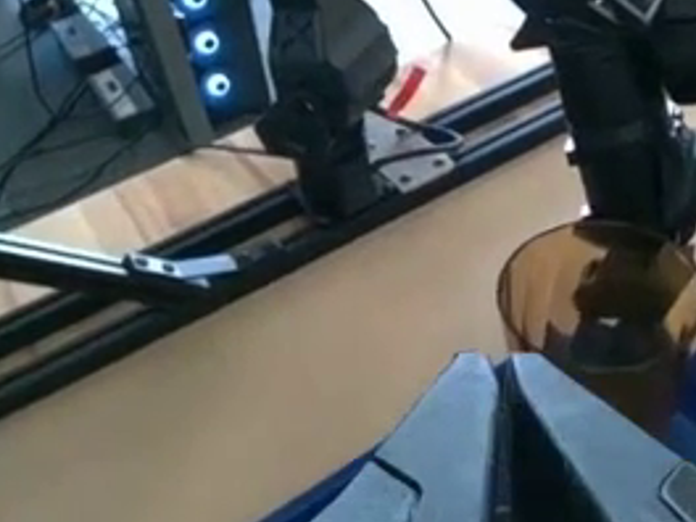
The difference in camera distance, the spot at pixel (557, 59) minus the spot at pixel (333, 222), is -225 mm.
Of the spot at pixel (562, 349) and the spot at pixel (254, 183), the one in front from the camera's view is the spot at pixel (562, 349).
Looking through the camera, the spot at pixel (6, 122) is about 2142 mm away.
